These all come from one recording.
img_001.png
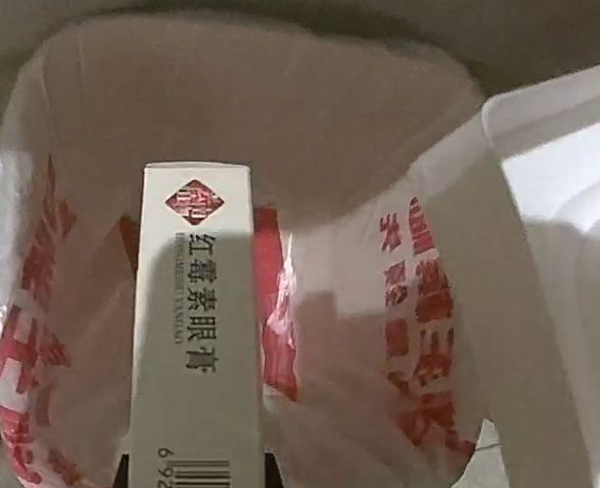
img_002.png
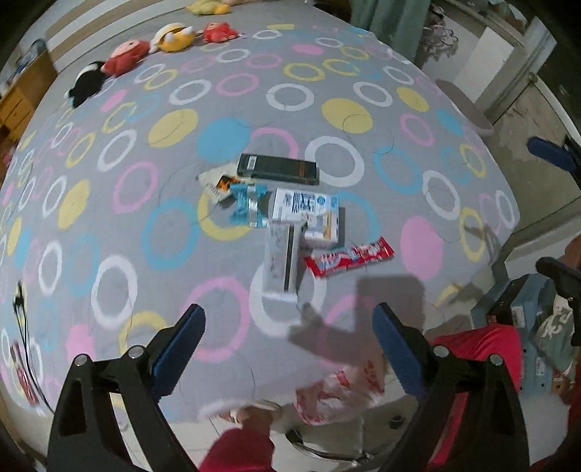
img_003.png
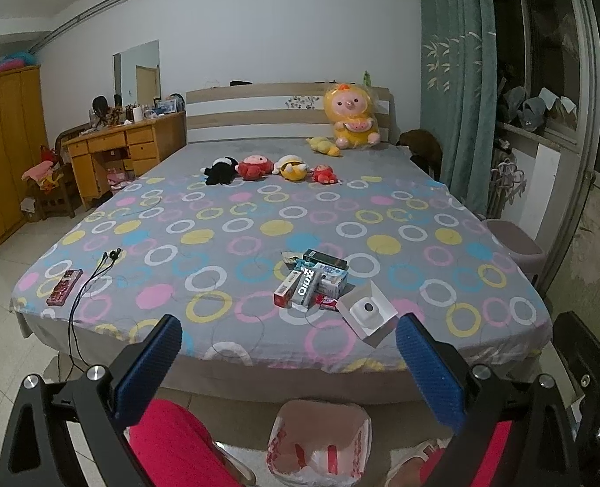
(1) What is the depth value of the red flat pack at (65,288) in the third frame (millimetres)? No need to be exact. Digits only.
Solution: 572
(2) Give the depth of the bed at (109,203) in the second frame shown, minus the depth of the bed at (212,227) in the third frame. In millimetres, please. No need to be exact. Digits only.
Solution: -608
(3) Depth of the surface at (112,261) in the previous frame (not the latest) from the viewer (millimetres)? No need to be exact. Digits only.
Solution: 268
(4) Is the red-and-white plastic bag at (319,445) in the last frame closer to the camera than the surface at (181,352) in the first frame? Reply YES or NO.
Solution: NO.
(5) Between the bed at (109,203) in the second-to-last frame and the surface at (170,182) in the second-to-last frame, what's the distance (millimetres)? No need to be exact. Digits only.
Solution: 130
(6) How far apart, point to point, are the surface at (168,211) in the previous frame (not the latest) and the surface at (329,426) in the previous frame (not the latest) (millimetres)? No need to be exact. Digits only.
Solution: 818
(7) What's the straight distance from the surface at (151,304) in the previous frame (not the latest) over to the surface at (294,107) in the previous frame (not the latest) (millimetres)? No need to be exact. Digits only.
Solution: 432
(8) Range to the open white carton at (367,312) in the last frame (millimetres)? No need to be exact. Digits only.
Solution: 526
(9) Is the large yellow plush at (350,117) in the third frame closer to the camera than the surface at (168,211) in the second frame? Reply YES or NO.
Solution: NO.
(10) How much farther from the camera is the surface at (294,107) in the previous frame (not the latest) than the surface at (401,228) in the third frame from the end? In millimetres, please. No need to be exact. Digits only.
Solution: 60
